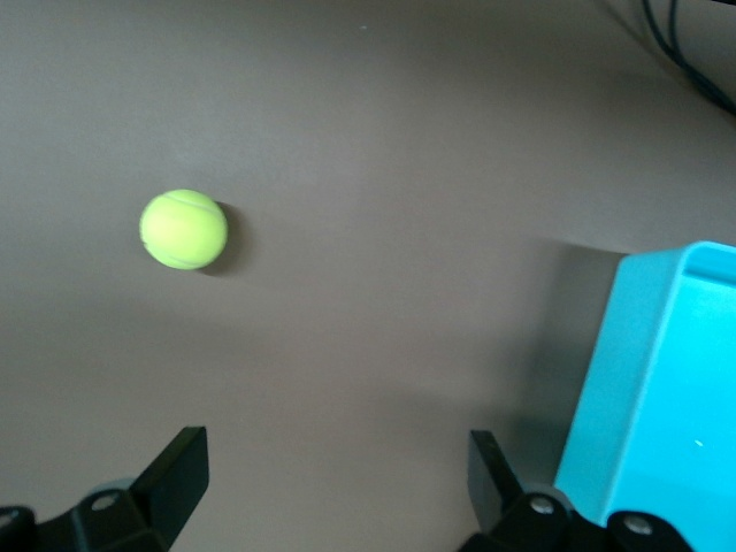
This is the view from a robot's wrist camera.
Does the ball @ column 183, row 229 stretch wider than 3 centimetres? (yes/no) Yes.
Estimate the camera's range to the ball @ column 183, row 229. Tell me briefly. 35.3 centimetres, roughly.
